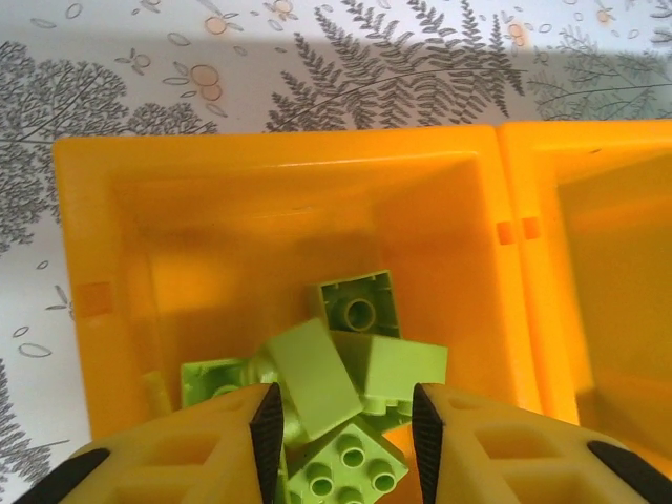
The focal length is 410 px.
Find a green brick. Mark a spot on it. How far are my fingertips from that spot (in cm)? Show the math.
Where the fingertips would meet: pixel (347, 402), depth ≈ 9.4 cm
Green brick: pixel (385, 366), depth ≈ 13.0 cm
Forward = object depth - fingertip depth = 13.0 - 9.4 = 3.6 cm
Right of the fingertips ≈ 1.3 cm
Down from the fingertips ≈ 0.2 cm
Straight-line distance = √(forward² + right² + down²) = √(3.6² + 1.3² + 0.2²) = 3.8 cm
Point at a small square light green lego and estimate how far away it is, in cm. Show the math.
Position in the image: (355, 305)
Edges: (318, 316), (394, 303)
Span in pixels = √((394 - 318)² + (316 - 303)²) = 77 px
Physical span ≈ 3.1 cm
Distance from the camera = focal length · physical span / span in pixels = 410 · 3.1 / 77 = 16.5 cm
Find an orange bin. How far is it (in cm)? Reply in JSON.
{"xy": [591, 183], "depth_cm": 22.0}
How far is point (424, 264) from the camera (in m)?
0.159
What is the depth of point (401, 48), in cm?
21.1
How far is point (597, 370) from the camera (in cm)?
23.0
